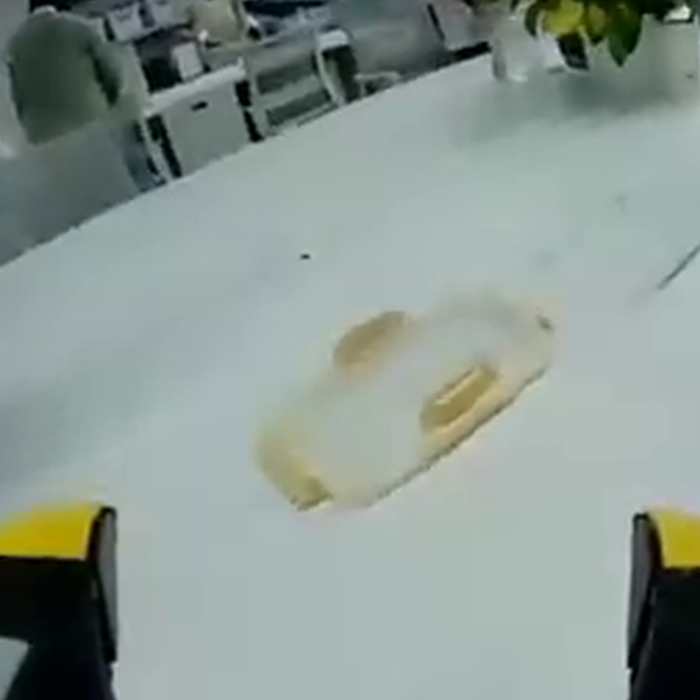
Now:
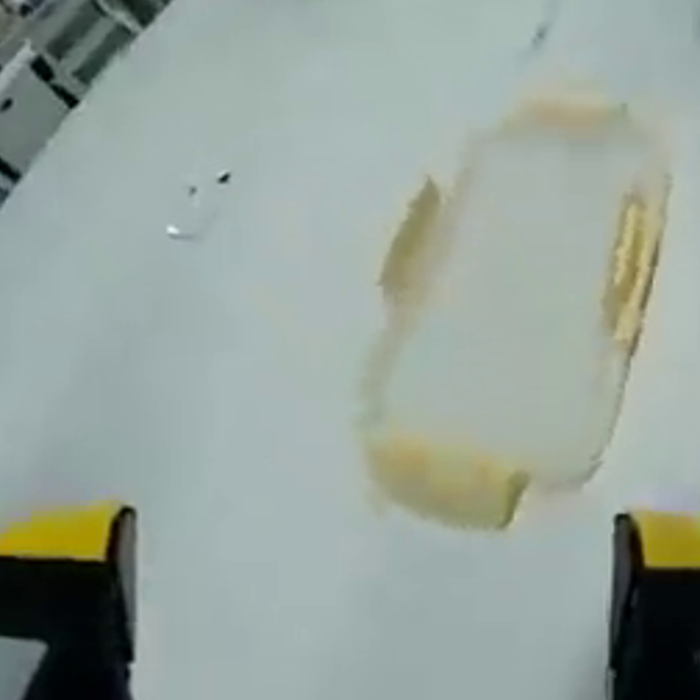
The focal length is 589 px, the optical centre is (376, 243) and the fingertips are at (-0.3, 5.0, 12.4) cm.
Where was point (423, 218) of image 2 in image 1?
[386, 326]
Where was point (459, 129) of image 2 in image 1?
[447, 285]
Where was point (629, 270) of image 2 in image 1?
[458, 404]
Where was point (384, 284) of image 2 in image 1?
[337, 352]
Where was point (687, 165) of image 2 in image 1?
[558, 371]
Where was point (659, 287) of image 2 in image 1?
[485, 430]
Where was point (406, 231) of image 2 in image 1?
[370, 327]
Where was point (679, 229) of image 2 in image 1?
[522, 405]
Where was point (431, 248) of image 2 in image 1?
[385, 348]
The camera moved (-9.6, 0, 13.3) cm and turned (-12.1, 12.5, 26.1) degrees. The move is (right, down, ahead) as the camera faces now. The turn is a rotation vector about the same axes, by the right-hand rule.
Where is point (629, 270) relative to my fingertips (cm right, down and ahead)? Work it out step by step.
Match in image 1: (458, 404)
Lens distortion: significant, but it mostly cancels in the depth
Without the rotation = (458, 404) rotated by (12.1, -12.5, -26.1) degrees = (365, 257)
Parallax in x = 365 - 629 = -264 px
Pixels from centre = 365 - 376 = -11 px
Depth = (focal length × move right - pixels from centre × move ahead) / parallax = (589 × (-9.6) - (-11) × 13.3) / (-264) = (-5654.4 - (-146.3)) / (-264) = -5508.1 / (-264) = 20.9 cm
Right of the camera ≈ 9.6 cm
Down from the camera ≈ 1.0 cm
From the fingertips = (right, down, depth) - fingertips = (9.6, 1.0, 20.9) - (-0.3, 5.0, 12.4) = (9.9, -4.0, 8.5) cm
Would the fingertips close on that exact spot? no
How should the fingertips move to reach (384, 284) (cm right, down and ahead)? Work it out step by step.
Match in image 1: (337, 352)
Lens distortion: small
Without the rotation = (337, 352) rotated by (12.1, -12.5, -26.1) degrees = (235, 267)
Parallax in x = 235 - 384 = -149 px
Pixels from centre = 235 - 376 = -141 px
Depth = (focal length × move right - pixels from centre × move ahead) / parallax = (589 × (-9.6) - (-141) × 13.3) / (-149) = (-5654.4 - (-1875.3)) / (-149) = -3779.1 / (-149) = 25.4 cm
Right of the camera = (x - centre x) × depth / focal length = (384 - 376) × 25.4 / 589 = 0.3 cm
Down from the camera = (y - centre y) × depth / focal length = (284 - 243) × 25.4 / 589 = 1.8 cm
From the fingertips = (right, down, depth) - fingertips = (0.3, 1.8, 25.4) - (-0.3, 5.0, 12.4) = (0.6, -3.2, 13.0) cm
Would the fingertips close on that exact spot? no
